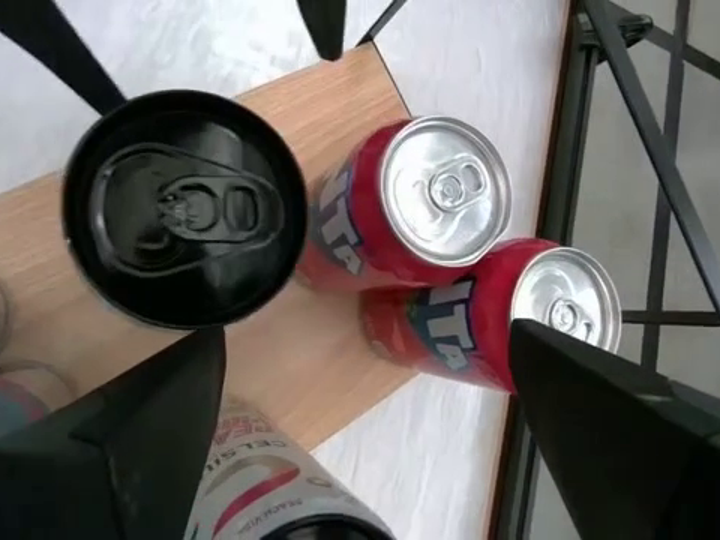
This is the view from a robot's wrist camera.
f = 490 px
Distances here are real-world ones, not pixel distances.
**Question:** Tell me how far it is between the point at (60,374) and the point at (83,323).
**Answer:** roughly 1.0 inches

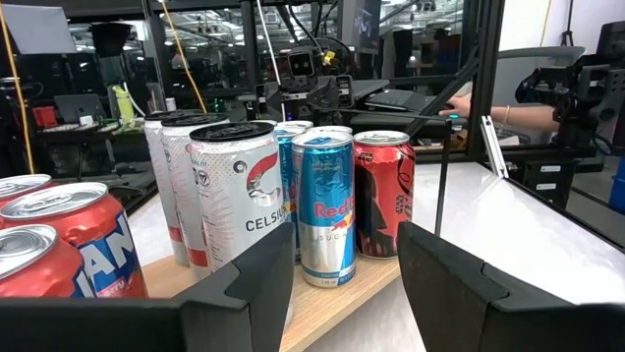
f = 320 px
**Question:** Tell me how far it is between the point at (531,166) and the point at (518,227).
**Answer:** roughly 14.9 inches

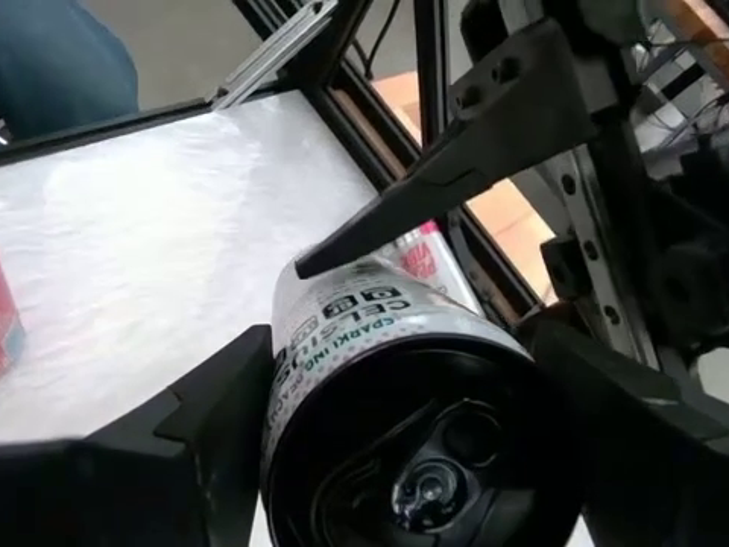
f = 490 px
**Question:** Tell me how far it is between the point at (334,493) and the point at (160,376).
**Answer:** roughly 11.4 inches

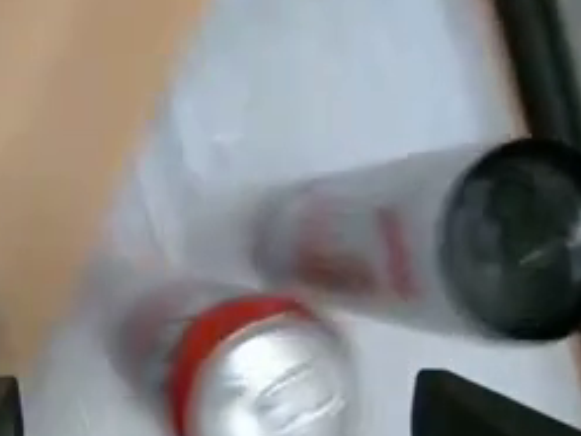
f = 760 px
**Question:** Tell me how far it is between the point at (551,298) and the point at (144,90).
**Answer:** roughly 6.3 inches

